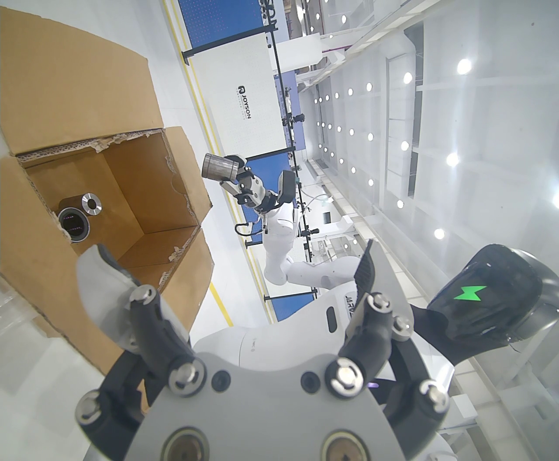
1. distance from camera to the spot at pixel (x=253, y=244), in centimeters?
Somewhere near 383.4 cm.
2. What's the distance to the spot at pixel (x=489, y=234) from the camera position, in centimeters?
Estimated at 378.7 cm.
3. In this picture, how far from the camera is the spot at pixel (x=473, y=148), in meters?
Roughly 3.897 m from the viewpoint.
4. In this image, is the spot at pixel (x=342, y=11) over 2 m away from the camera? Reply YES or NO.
YES.
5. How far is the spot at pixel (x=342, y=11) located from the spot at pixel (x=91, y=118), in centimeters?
Just about 797.9 cm.
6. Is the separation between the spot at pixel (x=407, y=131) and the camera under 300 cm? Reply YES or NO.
NO.
